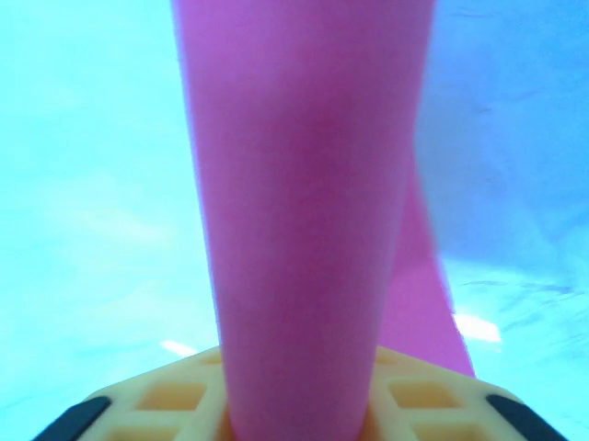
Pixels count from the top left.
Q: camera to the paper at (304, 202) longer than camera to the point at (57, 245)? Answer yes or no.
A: no
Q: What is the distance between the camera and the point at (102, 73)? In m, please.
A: Estimated at 0.138 m.
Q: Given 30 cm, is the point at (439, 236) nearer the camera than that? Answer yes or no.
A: yes
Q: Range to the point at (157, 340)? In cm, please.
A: About 17.4 cm from the camera.
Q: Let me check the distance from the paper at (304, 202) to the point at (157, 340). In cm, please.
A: About 16.0 cm apart.
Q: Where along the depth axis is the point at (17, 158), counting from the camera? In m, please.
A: Maybe 0.169 m.
